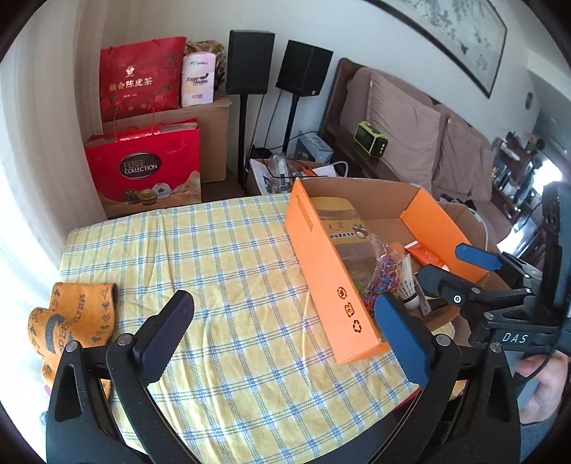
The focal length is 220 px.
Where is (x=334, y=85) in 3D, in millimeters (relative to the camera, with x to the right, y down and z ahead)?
(246, -697, 880)

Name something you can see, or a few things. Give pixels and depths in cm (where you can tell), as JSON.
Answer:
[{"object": "counter", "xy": [221, 271], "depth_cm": 29.1}, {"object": "orange towel", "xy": [71, 321]}]

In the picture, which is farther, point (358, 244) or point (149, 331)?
point (358, 244)

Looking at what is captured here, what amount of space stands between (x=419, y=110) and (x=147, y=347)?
1256 mm

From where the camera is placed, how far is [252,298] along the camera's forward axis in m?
0.27

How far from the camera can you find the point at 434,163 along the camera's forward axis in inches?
43.08

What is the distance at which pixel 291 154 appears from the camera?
114.8cm

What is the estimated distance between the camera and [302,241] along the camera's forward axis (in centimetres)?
30.4

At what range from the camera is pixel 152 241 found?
0.966 ft

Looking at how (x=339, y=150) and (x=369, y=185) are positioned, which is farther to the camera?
(x=339, y=150)

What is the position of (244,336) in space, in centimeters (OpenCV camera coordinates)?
(-4.6, 12.4, 23.5)

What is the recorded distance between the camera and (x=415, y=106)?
83.0 cm

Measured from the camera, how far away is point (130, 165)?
0.44 m

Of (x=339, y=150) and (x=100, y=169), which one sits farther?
(x=339, y=150)

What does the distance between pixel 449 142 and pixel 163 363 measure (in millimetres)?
1561

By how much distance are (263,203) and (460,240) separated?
0.39 meters

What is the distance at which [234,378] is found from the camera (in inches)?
7.73

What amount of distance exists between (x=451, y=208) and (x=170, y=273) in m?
0.66
